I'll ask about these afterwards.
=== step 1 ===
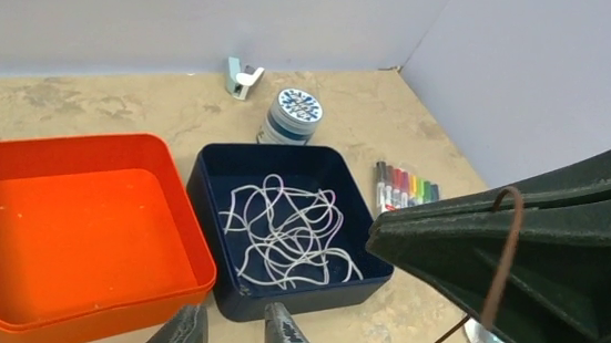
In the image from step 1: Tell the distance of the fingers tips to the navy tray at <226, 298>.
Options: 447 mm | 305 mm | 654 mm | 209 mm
305 mm
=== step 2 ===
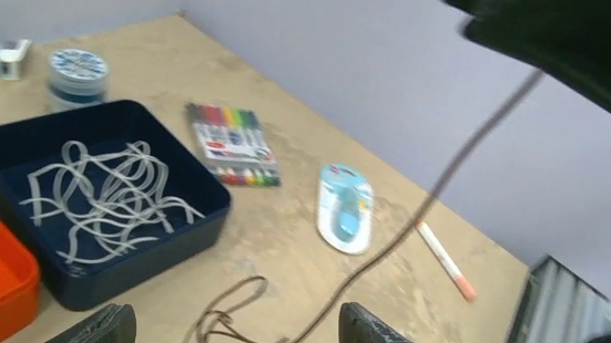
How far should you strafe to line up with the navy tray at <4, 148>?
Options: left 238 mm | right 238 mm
left 238 mm
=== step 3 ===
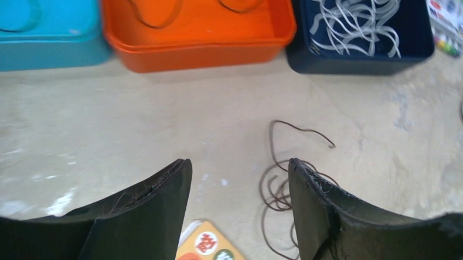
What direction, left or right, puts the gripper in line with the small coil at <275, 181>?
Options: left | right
right
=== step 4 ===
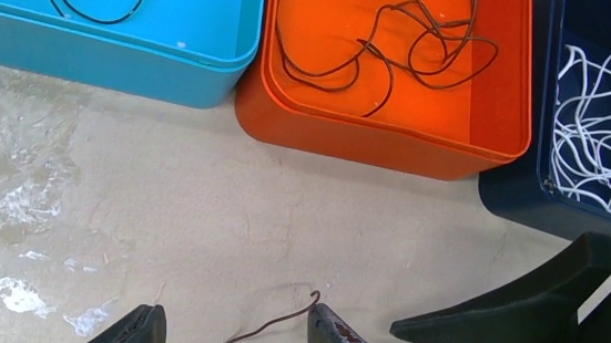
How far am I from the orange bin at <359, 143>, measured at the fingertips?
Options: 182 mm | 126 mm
182 mm
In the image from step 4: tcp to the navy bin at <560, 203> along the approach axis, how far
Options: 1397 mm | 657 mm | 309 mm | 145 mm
145 mm
